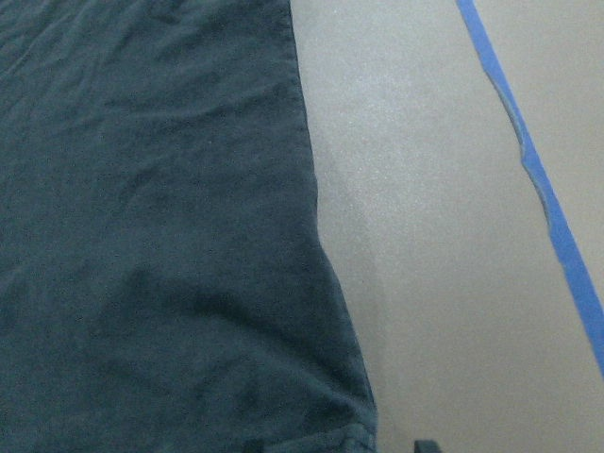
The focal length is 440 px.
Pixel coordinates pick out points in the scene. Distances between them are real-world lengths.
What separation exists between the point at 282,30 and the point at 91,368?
8.49 inches

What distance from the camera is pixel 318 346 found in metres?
0.17

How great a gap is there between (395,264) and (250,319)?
2.72 inches

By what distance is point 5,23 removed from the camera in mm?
309

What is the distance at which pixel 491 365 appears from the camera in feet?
0.57

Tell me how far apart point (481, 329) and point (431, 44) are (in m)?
0.17

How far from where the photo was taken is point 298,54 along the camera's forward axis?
0.875 ft

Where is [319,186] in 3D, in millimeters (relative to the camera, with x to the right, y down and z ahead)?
(8, -20, 221)

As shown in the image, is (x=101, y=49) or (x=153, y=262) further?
(x=101, y=49)

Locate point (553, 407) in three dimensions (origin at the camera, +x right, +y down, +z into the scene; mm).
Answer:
(95, 69, 165)

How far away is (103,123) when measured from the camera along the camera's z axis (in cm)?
25.3

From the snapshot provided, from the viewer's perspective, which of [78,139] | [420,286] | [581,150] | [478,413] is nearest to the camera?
[478,413]

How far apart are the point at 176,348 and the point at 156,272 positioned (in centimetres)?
3.8

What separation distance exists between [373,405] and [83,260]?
149 millimetres

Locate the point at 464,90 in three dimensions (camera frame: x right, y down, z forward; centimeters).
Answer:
(8.9, -7.4, 24.0)

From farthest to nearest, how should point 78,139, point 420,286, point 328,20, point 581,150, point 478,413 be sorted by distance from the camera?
point 328,20, point 78,139, point 581,150, point 420,286, point 478,413

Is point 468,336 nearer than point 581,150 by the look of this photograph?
Yes

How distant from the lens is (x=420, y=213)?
208 mm

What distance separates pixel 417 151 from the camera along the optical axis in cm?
22.4

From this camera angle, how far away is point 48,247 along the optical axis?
0.22m

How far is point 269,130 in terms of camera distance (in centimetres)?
23.5

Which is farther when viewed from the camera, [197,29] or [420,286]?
[197,29]

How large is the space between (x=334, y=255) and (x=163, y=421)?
0.10 meters
